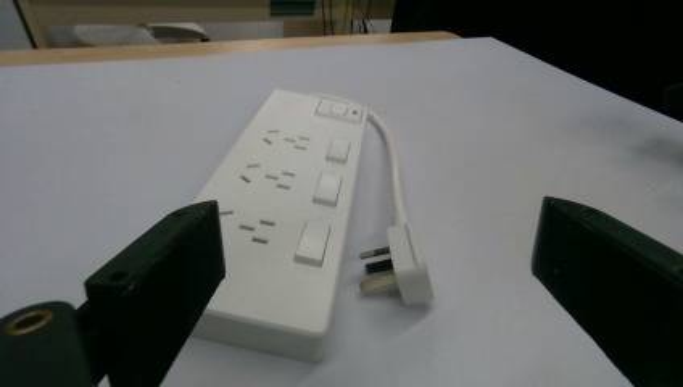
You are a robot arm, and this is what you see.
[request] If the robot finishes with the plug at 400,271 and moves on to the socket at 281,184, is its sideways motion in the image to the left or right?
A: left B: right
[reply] A
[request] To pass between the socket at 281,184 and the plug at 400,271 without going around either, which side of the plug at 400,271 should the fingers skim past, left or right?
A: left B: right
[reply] A
